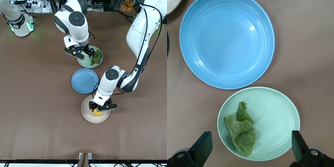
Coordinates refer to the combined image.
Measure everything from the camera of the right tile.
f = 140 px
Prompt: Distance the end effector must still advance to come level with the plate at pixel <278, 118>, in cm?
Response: 16.5 cm

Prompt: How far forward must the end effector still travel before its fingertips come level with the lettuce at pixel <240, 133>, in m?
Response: 0.149 m

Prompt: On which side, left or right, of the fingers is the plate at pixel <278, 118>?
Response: Right

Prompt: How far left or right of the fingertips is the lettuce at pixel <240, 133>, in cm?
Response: 3.8 cm left

